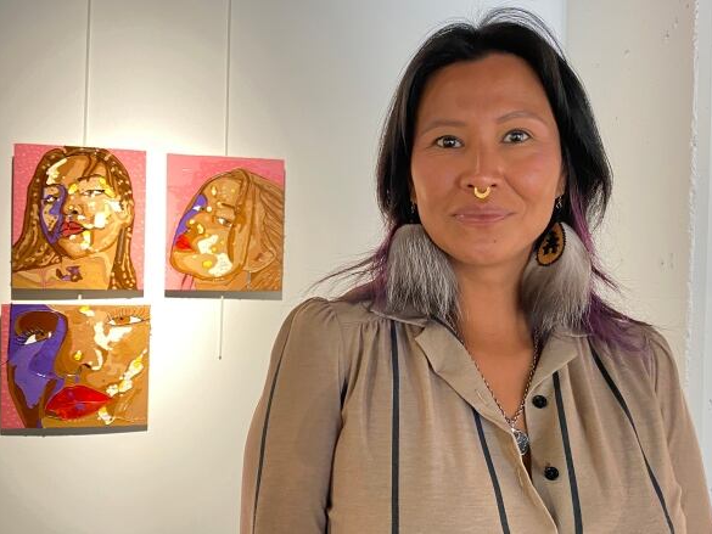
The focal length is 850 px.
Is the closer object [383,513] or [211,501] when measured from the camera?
[383,513]

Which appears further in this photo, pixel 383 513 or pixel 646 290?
pixel 646 290

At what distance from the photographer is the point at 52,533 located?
8.26 feet

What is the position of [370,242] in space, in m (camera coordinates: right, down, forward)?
(0.05, -0.08, 2.90)

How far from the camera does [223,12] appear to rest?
106 inches

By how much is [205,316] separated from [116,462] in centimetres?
52

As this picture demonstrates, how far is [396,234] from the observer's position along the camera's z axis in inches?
53.1

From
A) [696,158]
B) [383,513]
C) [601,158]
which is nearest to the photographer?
[383,513]

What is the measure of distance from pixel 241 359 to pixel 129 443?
428 mm

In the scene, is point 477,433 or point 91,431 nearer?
point 477,433

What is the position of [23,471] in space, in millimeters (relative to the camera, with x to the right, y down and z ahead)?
(-980, 603, 2487)

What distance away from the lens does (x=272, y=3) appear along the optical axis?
9.05 ft

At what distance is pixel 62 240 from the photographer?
2498mm

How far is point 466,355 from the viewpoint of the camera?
1245 millimetres

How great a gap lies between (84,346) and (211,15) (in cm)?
111

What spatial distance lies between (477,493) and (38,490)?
1.79 m

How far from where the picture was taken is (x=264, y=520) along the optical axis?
3.80ft

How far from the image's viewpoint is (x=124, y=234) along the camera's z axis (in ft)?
8.41

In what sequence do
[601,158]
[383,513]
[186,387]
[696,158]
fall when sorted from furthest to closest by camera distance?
1. [186,387]
2. [696,158]
3. [601,158]
4. [383,513]

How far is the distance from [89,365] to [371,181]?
110 cm

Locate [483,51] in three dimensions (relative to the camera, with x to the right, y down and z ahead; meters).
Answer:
(0.20, -0.34, 1.35)

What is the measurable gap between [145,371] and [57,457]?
358 mm

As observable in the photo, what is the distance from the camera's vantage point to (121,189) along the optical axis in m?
2.56
